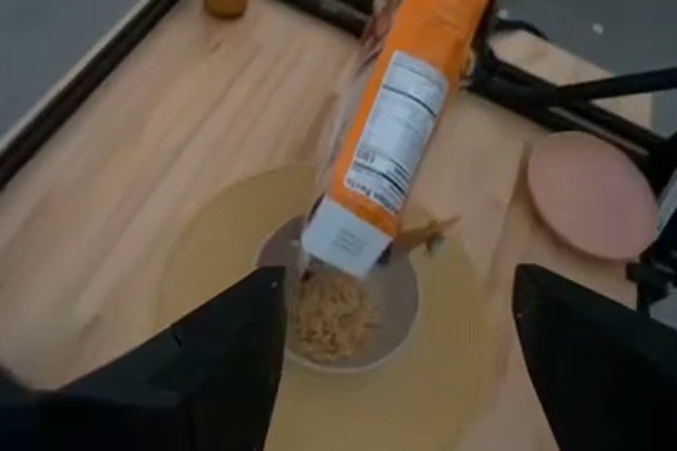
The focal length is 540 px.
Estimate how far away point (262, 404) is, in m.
0.09
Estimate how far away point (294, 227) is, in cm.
57.2
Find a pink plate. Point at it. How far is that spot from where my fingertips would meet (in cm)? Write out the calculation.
Where the fingertips would meet: at (409, 293), depth ≈ 11.0 cm
Pink plate: at (592, 191), depth ≈ 77.9 cm
Forward = object depth - fingertip depth = 77.9 - 11.0 = 66.9 cm
Right of the fingertips ≈ 32.6 cm
Down from the fingertips ≈ -2.8 cm
Distance = sqrt(forward^2 + right^2 + down^2) = sqrt(66.9^2 + 32.6^2 + (-2.8)^2) = 74.5 cm
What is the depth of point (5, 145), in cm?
56.4
